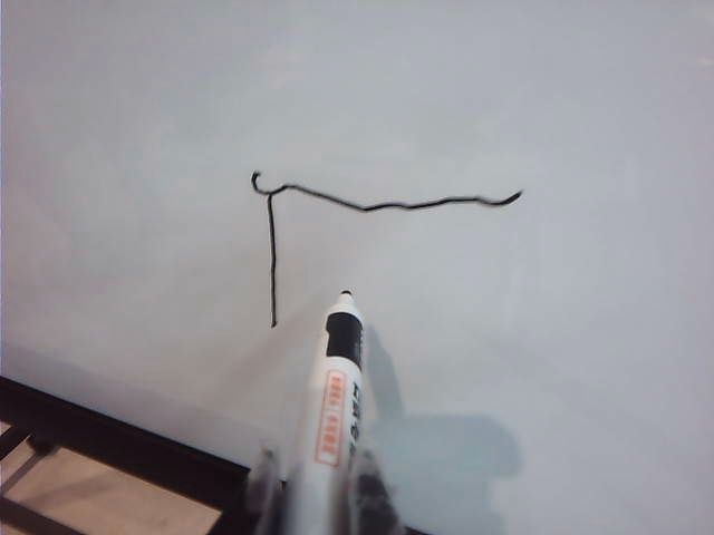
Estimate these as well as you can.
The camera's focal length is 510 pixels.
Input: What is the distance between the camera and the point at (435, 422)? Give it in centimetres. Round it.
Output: ~28 cm
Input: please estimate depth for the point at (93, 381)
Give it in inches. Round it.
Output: ~16 in
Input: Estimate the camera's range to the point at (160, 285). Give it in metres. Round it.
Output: ~0.31 m
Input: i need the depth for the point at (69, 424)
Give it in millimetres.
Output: ~444 mm
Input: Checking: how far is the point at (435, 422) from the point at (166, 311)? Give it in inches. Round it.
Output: ~7 in
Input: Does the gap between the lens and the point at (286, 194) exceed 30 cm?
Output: no
